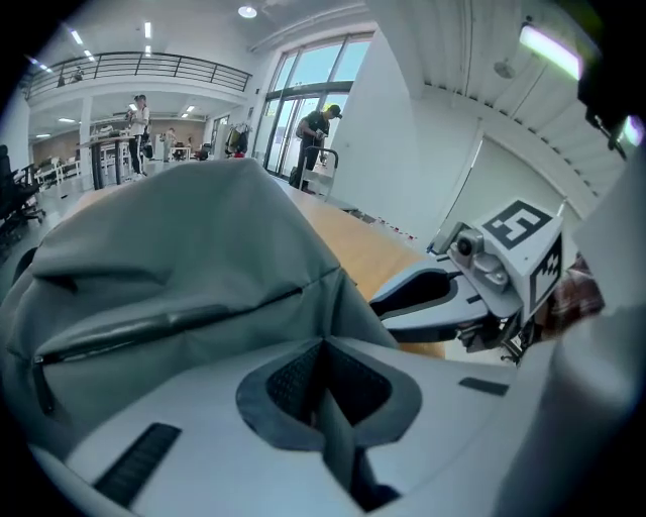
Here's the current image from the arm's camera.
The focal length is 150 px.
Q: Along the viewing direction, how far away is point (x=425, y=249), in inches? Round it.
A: Around 89 in.
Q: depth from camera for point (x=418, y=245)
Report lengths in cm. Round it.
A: Around 231 cm.
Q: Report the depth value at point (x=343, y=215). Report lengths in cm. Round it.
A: Around 65 cm.
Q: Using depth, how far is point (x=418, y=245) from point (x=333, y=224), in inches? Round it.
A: Around 95 in.
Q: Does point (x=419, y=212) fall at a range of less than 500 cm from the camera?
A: Yes.
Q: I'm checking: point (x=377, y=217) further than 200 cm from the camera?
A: Yes.
